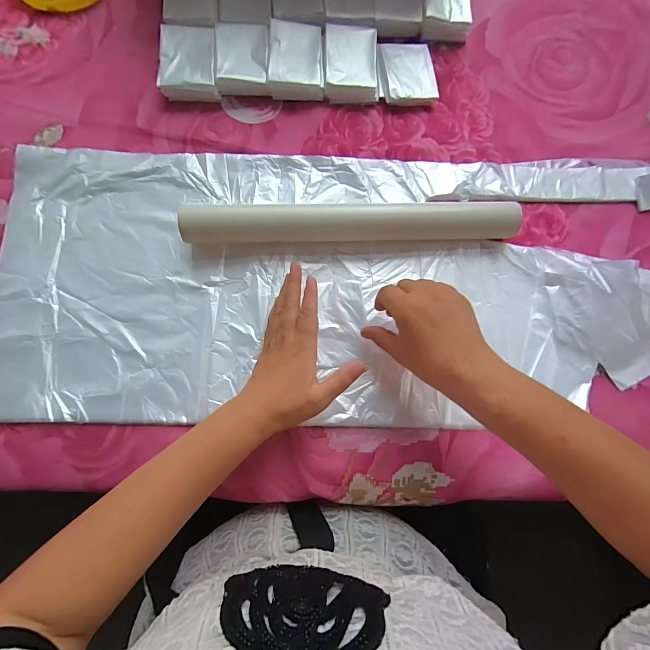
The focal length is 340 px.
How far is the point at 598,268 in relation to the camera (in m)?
0.359

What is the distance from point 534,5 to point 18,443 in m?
0.811

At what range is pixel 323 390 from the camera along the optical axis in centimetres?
29.4

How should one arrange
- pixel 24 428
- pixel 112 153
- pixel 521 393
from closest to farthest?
pixel 521 393, pixel 24 428, pixel 112 153

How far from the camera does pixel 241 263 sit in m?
0.375

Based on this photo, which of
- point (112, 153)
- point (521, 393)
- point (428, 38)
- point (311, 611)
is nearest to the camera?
point (311, 611)

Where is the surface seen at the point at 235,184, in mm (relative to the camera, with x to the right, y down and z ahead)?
(-103, -162, 393)

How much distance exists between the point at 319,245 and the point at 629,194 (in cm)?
37.3

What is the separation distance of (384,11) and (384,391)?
46.0 centimetres

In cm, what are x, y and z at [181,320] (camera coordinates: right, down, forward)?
(-15.2, -0.5, 36.0)

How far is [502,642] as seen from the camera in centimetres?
21.0

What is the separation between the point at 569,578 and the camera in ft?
1.362

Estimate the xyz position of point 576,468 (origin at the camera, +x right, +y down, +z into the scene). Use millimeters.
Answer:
(172, 98, 234)

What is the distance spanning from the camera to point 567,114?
43.5 centimetres

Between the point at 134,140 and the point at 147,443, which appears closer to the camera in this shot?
the point at 147,443

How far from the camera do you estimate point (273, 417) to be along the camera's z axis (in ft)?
0.947

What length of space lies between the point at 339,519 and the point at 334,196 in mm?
350

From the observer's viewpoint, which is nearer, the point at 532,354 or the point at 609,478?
the point at 609,478

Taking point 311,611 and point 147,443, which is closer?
point 311,611

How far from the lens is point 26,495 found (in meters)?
0.953

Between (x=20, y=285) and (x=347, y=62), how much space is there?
17.46 inches

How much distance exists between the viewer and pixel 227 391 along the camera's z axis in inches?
13.66

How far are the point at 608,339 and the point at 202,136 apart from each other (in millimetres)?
506
